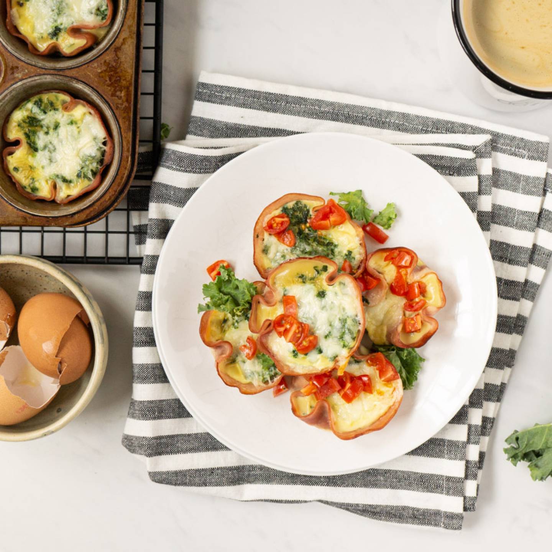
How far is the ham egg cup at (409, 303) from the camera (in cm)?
74.4
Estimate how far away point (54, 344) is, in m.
0.74
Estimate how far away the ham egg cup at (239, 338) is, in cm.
74.5
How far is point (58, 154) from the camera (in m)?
0.74
